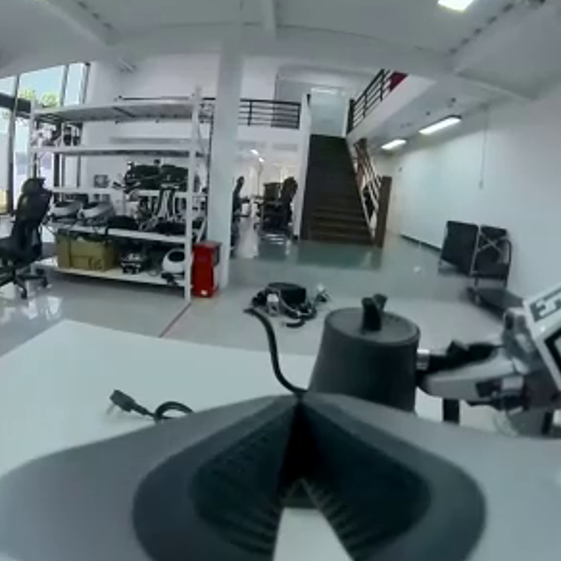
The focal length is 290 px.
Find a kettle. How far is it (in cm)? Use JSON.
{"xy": [365, 352], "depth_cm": 24.0}
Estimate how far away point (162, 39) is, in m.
2.587
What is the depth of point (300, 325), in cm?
233.8
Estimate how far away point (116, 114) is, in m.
2.613
